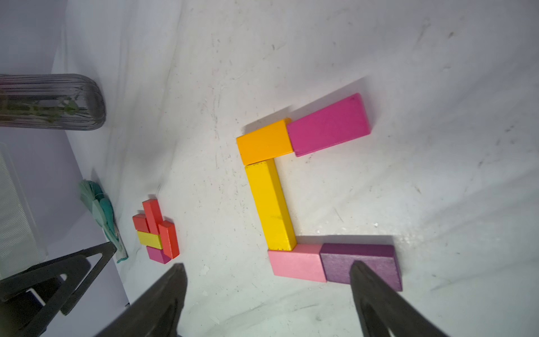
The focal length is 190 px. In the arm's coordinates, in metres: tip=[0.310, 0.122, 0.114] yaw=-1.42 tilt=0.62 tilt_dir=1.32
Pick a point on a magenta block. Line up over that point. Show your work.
Magenta block: pixel (328, 125)
Going straight down, the gripper lands at: (326, 200)
Offset right in the image ≈ 0.001 m
Offset up in the image ≈ 0.065 m
Image right, in the arm's axes = (cos(yaw), sin(yaw)) = (cos(-1.42), sin(-1.42)) = (0.150, -0.989)
Image up, in the arm's axes = (-sin(yaw), cos(yaw)) = (0.989, 0.150)
Move = offset right × image right + offset up × image up = 0.001 × (0.150, -0.989) + 0.065 × (0.989, 0.150) = (0.064, 0.009) m
New position = tip + move = (0.310, 0.122) + (0.064, 0.009) = (0.374, 0.131) m
Distance to move = √(0.064² + 0.009²) = 0.065 m
Lined up already (within 0.02 m)? 0.065 ≥ 0.02, so no
